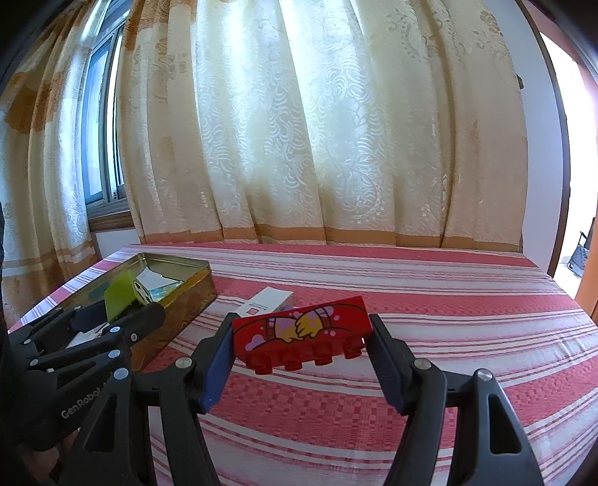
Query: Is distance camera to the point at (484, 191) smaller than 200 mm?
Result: no
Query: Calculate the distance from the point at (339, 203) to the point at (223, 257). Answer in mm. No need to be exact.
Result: 265
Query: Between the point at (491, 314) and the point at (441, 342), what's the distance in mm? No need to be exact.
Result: 109
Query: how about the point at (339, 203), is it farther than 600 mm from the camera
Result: no
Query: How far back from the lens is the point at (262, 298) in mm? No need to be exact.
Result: 270
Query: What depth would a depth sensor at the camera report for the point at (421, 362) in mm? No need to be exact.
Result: 71
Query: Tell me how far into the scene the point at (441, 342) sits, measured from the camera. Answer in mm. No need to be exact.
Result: 206
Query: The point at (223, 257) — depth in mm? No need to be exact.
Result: 464
